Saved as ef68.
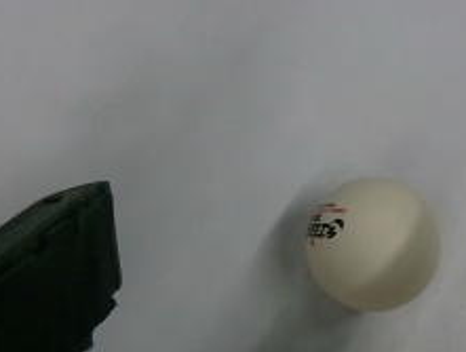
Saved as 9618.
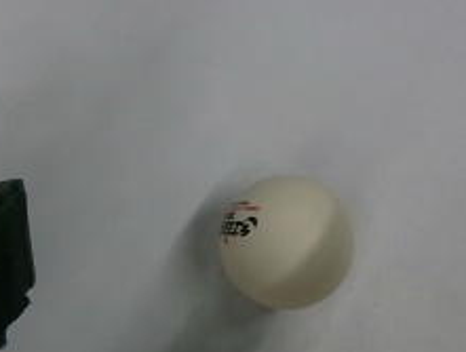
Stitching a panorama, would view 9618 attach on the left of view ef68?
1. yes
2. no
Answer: 2
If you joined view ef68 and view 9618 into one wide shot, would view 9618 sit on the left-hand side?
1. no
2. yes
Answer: 1
